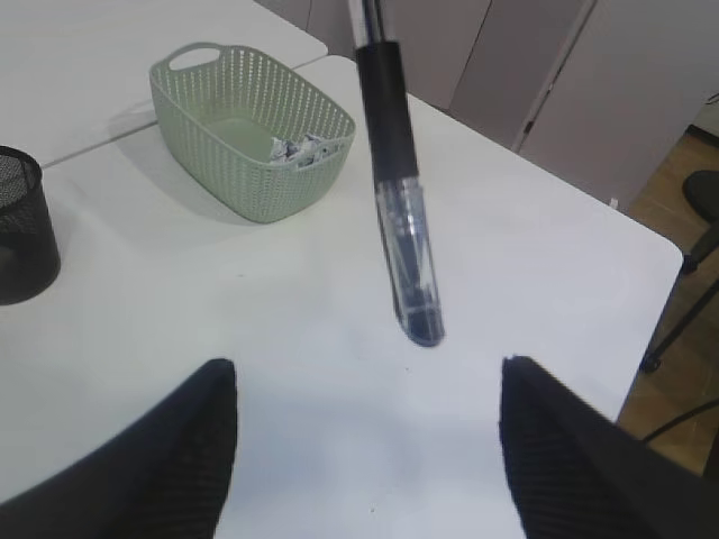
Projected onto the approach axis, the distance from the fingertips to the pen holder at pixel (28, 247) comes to 0.31 m.
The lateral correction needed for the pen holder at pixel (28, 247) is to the left.
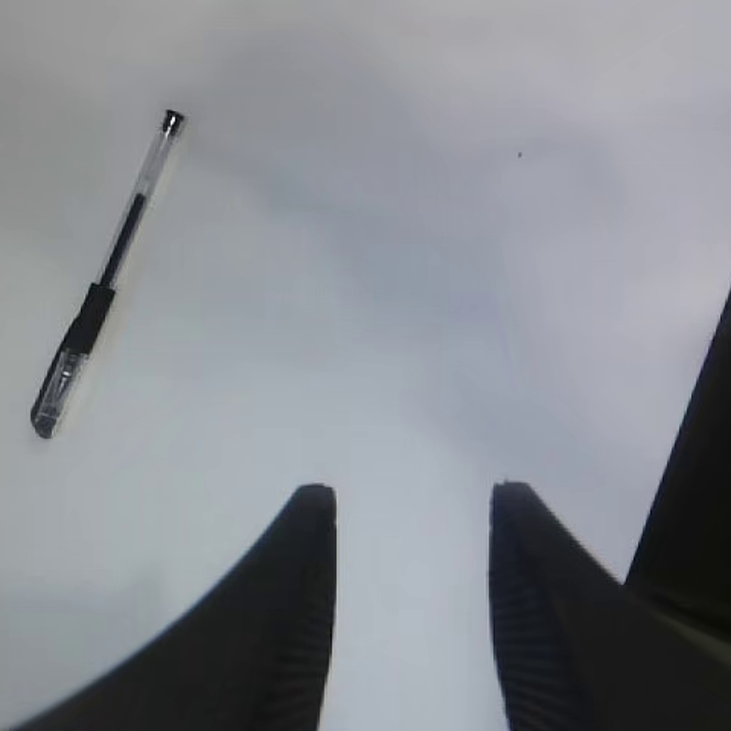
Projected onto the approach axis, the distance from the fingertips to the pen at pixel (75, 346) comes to 0.20 m.
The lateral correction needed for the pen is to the left.
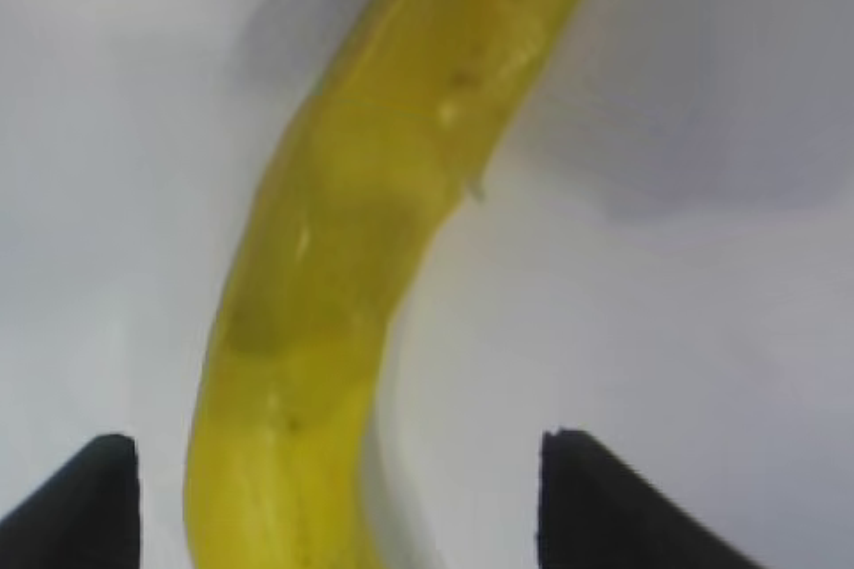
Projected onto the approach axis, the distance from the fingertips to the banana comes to 0.05 m.
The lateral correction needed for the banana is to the right.
